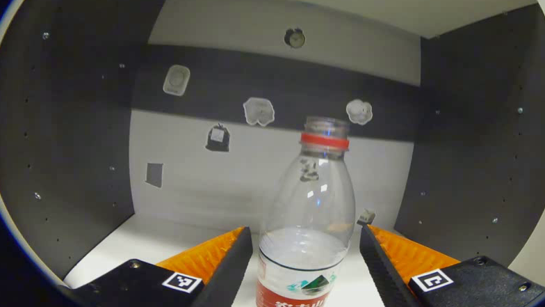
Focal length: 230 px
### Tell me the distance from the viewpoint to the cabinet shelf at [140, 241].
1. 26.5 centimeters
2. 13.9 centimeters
1. 26.5 centimeters

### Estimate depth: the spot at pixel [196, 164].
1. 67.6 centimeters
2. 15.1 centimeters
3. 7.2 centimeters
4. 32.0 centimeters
4. 32.0 centimeters

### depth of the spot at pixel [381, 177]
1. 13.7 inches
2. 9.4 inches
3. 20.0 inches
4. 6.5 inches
1. 13.7 inches

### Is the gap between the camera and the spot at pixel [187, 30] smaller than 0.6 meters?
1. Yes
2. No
1. Yes

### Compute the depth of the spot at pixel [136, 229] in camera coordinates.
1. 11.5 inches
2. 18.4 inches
1. 11.5 inches

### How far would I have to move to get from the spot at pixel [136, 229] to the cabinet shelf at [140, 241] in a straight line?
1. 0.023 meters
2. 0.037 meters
2. 0.037 meters

